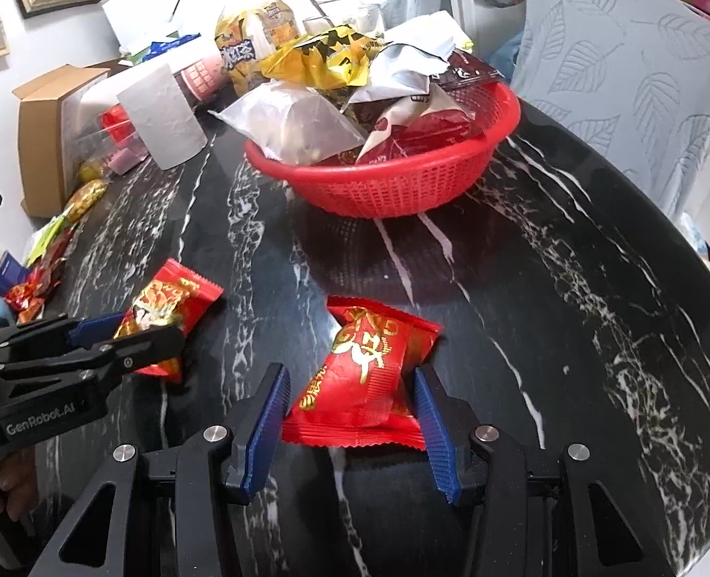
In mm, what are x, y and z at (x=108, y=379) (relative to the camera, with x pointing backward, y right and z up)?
(-102, -104, -38)

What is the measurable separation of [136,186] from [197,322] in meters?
0.306

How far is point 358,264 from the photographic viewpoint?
179 millimetres

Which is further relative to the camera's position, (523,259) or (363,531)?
(523,259)

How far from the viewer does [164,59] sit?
1.015 ft

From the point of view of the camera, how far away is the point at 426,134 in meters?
0.146

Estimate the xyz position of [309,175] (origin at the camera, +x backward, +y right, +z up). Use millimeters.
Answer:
(-140, -21, 52)

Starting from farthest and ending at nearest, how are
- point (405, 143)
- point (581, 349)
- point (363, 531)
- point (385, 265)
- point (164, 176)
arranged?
point (164, 176) > point (385, 265) > point (405, 143) > point (581, 349) > point (363, 531)

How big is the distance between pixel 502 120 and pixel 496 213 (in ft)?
0.196

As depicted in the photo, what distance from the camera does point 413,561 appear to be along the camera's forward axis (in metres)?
0.089

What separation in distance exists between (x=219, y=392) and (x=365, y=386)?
91 millimetres

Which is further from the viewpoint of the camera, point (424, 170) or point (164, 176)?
point (164, 176)

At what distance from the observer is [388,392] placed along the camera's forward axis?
4.04 inches

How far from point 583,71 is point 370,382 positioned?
0.569m

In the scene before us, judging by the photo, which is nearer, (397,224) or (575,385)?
(575,385)

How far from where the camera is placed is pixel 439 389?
0.321ft

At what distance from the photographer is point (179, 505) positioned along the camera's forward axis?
0.155 ft

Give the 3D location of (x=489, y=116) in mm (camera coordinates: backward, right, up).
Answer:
(-177, 89, 114)

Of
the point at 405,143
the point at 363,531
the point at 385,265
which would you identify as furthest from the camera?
the point at 385,265

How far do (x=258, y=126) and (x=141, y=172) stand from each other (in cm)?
35.8

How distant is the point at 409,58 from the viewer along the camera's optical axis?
13.3 centimetres

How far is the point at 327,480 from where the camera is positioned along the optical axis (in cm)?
11.7

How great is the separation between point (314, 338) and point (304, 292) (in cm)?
3.0
